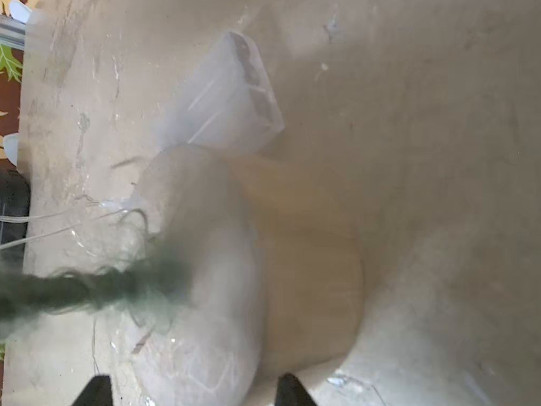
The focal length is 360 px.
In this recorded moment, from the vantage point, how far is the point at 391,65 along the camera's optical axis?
135 mm

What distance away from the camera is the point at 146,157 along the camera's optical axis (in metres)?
0.246

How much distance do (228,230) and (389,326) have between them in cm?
6.3

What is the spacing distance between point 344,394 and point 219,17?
7.04 inches

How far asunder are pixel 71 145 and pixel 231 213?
33.2 centimetres

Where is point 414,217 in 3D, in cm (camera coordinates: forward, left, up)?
(12.8, -4.4, -0.4)

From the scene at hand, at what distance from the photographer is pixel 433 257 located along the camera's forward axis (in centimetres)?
12.4

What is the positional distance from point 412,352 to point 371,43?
0.323 feet

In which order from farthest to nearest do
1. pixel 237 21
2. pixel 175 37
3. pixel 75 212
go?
pixel 75 212
pixel 175 37
pixel 237 21

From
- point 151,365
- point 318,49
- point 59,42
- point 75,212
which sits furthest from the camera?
point 59,42

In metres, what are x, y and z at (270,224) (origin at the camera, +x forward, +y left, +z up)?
(0.109, 0.001, -0.006)

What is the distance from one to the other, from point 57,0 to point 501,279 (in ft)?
1.809

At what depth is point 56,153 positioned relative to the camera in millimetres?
393

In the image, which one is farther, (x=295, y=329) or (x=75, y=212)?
(x=75, y=212)

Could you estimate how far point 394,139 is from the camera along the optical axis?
0.133m

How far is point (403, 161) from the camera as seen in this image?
131 mm

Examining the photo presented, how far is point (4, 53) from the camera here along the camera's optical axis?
600 mm

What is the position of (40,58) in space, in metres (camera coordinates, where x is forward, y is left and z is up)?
(0.482, 0.351, 0.207)

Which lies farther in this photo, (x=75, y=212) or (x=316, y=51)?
(x=75, y=212)

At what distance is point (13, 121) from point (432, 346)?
29.86 inches

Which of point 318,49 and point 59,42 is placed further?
point 59,42

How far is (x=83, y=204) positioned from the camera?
324mm

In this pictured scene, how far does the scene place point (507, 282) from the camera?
11.2cm
